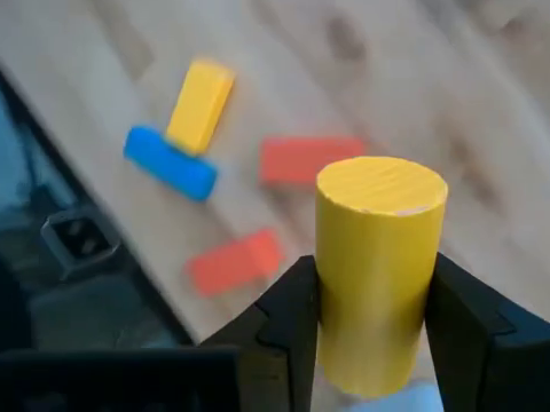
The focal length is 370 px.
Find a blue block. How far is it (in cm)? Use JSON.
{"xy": [185, 172], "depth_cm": 27.6}
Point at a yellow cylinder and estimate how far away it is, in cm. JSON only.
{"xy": [382, 195], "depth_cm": 8.5}
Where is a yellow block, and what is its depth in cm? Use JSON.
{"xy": [207, 80], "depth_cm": 25.7}
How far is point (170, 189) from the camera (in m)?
0.301
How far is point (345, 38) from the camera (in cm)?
24.0
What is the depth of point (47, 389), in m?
0.036
